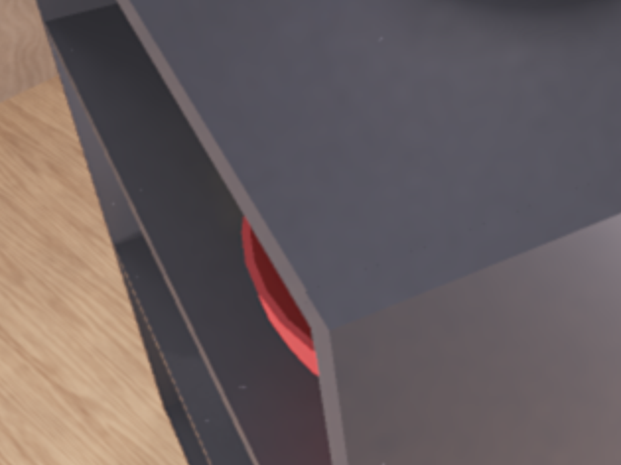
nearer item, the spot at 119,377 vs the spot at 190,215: The spot at 190,215
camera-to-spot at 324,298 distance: 9 inches
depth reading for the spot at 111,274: 43 inches
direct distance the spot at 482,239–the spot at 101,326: 33 inches
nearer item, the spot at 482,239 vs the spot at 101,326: The spot at 482,239
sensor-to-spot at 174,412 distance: 37 inches
